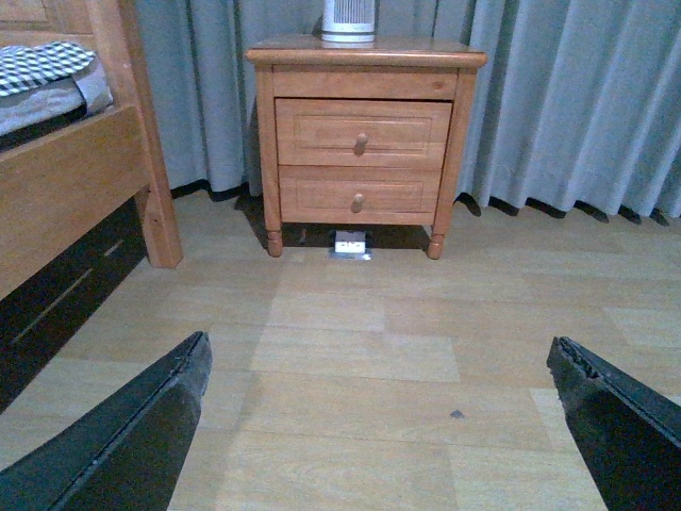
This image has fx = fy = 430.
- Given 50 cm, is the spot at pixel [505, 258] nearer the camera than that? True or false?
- false
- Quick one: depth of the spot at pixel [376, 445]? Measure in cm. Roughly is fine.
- 65 cm
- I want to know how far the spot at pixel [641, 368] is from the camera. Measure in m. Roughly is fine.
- 0.80 m
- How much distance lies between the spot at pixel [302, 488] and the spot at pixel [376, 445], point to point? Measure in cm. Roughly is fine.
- 13 cm
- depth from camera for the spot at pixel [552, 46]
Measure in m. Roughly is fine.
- 1.04 m
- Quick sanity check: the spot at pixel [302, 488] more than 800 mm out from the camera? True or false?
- false
